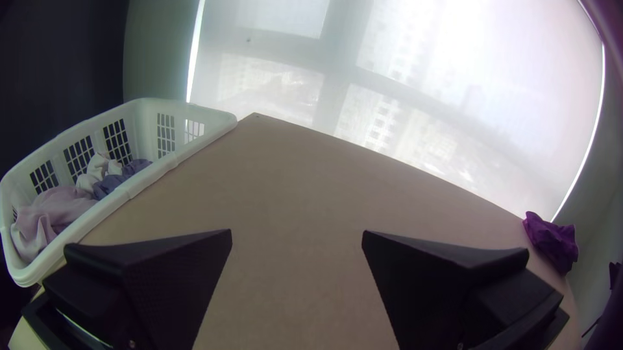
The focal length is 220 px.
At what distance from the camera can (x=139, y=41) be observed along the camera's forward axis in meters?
0.759

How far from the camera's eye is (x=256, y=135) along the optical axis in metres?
0.475

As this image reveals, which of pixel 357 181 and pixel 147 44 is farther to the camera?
pixel 147 44

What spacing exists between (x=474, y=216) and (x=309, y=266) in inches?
17.46

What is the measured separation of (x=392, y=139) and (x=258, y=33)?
59.4cm

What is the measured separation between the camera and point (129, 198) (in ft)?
0.773

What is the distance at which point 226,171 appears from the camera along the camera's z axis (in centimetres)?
34.4

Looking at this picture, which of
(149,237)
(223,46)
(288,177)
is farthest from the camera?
(223,46)

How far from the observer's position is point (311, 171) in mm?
401

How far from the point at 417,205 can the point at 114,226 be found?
1.606 ft

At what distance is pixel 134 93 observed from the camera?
92.1 cm

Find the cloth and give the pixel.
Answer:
[551,241]

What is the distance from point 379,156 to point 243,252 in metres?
0.430

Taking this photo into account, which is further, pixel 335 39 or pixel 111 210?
pixel 335 39

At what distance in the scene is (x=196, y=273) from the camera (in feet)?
0.233

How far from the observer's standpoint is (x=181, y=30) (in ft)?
2.246

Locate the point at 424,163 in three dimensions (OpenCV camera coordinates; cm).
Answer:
(47.3, -6.0, 72.5)

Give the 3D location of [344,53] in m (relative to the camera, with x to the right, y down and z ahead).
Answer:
(0.156, -0.402, 0.621)
